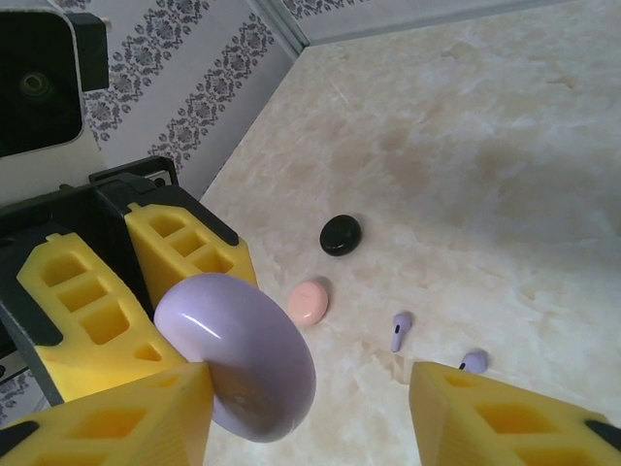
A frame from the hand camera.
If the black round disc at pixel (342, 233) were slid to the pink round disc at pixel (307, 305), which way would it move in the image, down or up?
down

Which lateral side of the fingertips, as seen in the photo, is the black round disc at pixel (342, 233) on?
right

